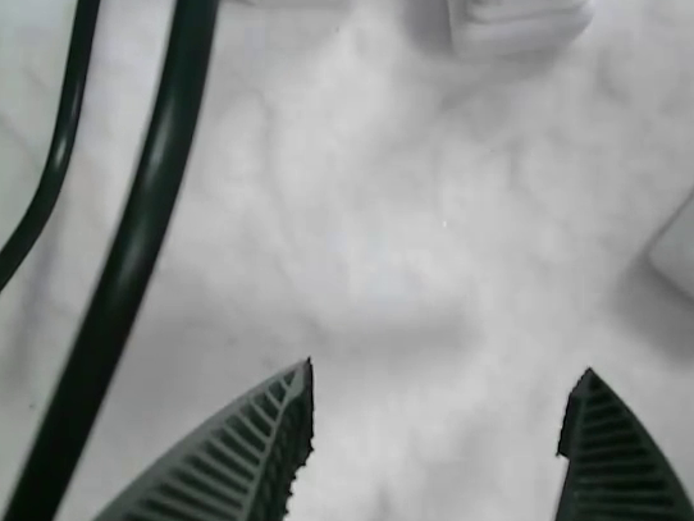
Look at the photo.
Can you tell if the spot at pixel <99, 160> is more than 70 millimeters away from the camera?
A) Yes
B) No
Answer: A)
What is the Euclidean distance between the spot at pixel <389, 403> and the spot at pixel <433, 117>?
A) 130 millimeters
B) 244 millimeters
C) 70 millimeters
Answer: C)
does the camera sit more than 250 millimeters from the spot at pixel <615, 300>
A) Yes
B) No
Answer: B)
How far is the spot at pixel <322, 170> located from the spot at pixel <131, 424>?
A) 132 millimeters
B) 51 millimeters
C) 31 millimeters
D) 82 millimeters
Answer: D)
So how far away from us is the spot at pixel <131, 424> in this picture?
A) 149 millimeters
B) 263 millimeters
Answer: A)
What depth would a depth sensor at the camera report for the spot at pixel <378, 443>?
A) 147 millimeters
B) 443 millimeters
C) 255 millimeters
Answer: A)
What's the camera's distance to the spot at pixel <389, 403>?
A) 145 millimeters
B) 250 millimeters
Answer: A)
